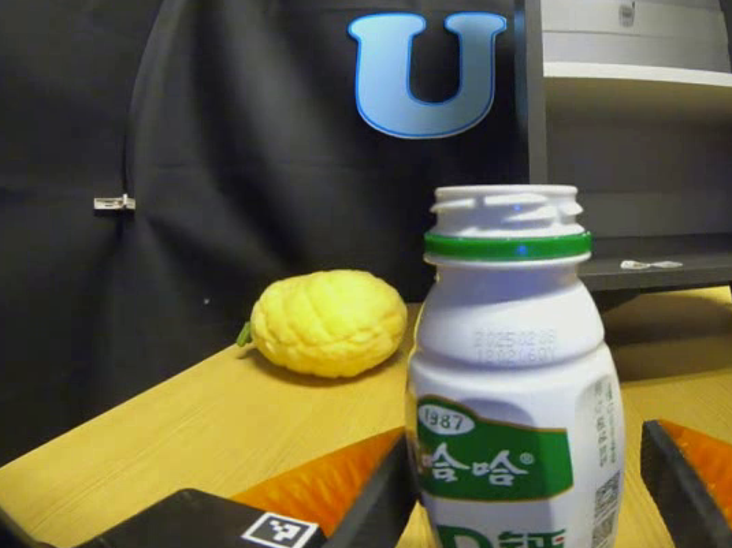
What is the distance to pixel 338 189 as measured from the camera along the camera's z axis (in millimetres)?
816

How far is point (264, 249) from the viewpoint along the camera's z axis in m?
0.883

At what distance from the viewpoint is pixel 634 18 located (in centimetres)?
48.8

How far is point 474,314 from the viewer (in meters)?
0.097

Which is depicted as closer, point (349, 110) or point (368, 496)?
point (368, 496)

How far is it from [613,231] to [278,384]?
50.4 centimetres

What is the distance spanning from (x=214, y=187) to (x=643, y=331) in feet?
2.736

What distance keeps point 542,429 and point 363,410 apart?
332 mm

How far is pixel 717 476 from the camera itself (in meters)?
0.080

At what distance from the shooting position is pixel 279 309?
1.572 feet

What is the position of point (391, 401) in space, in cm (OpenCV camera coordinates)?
(1.8, 14.0, 41.5)

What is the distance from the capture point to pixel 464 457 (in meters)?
0.095

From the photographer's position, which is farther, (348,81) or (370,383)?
(348,81)

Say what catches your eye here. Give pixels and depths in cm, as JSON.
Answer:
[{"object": "white bottle", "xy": [512, 418], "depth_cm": 8.8}]

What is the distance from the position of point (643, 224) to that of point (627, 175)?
0.088 meters

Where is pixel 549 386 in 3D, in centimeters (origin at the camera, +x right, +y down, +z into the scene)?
(3.8, 2.9, 8.8)

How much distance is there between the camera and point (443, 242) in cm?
10.0

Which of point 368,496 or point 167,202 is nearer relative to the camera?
point 368,496
